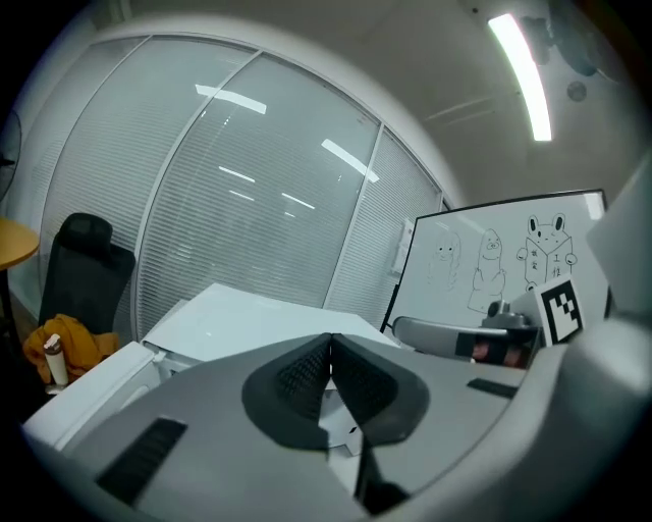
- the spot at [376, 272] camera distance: 45.6 in
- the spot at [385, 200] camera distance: 43.9 in
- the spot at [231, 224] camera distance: 26.6 in
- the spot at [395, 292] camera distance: 45.1 in
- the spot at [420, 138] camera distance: 50.1 in
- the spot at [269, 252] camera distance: 30.8 in
